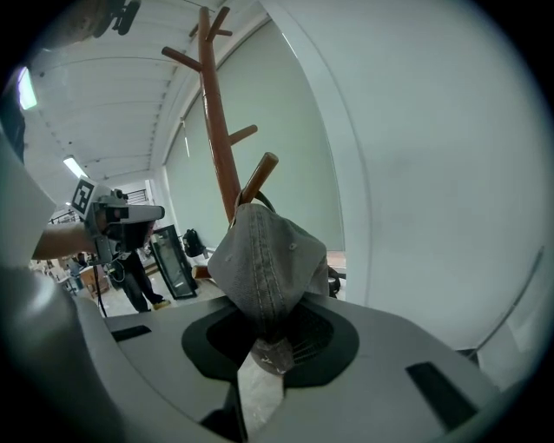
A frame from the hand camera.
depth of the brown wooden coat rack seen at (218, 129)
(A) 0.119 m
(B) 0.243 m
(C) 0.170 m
C
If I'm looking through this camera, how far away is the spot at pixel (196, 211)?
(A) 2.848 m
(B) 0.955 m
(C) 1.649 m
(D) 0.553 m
C
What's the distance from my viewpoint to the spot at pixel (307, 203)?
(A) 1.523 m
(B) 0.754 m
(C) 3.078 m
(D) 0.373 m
B
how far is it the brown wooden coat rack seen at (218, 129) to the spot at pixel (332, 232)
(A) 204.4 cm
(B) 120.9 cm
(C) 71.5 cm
C
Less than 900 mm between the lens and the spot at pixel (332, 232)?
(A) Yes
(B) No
A
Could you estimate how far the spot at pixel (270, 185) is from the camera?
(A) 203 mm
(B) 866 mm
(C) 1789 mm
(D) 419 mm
B
